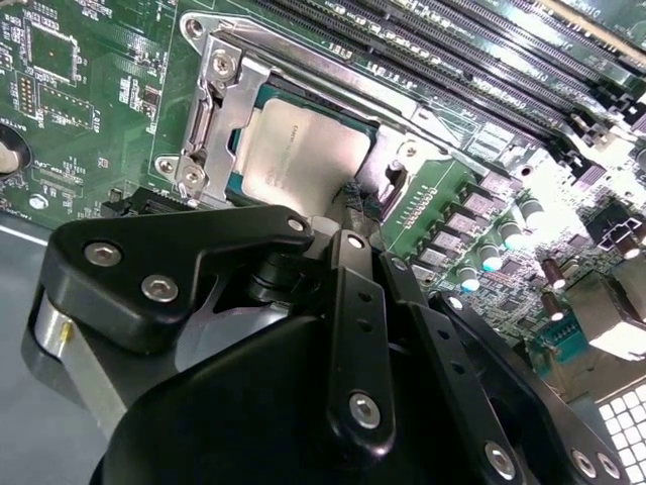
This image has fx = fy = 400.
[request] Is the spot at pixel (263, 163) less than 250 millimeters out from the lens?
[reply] yes
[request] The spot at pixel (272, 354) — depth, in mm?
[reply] 76 millimeters
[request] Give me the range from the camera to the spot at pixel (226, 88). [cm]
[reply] 13.6 centimeters
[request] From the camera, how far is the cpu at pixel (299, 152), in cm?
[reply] 14.2 centimeters
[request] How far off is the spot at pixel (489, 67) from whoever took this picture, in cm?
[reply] 12.4 centimeters
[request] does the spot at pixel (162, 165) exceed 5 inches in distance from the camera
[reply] yes
